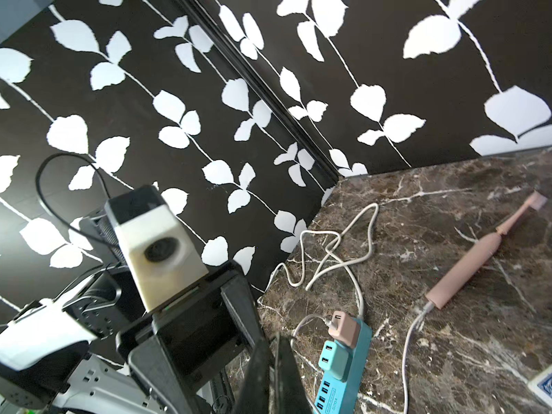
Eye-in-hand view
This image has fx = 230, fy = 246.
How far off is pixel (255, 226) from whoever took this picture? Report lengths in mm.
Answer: 816 mm
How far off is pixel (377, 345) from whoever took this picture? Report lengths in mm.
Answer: 397 mm
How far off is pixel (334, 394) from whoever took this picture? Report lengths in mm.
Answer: 363 mm
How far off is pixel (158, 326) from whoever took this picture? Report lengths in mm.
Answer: 157 mm
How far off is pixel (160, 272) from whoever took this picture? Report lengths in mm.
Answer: 147 mm
